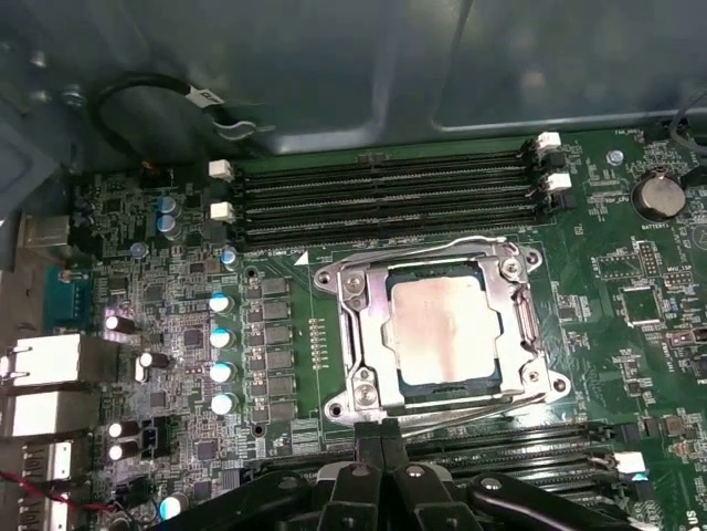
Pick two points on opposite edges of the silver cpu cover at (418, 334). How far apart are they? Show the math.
Real span ≈ 8.3 cm
Edge pixels: (342, 346), (536, 318)
Span in pixels = sqrt((536 - 342)^2 + (346 - 318)^2) = 196 px
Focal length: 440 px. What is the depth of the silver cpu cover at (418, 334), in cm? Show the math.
Depth = focal length * real span / span in pixels = 440 * 8.3 / 196 = 18.6 cm
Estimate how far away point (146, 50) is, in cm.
14.5
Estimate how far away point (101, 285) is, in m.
0.19
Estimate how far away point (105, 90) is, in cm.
15.1
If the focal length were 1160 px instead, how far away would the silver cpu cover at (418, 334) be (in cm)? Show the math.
Depth = focal length * real span / span in pixels = 1160 * 8.3 / 196 = 49.1 cm
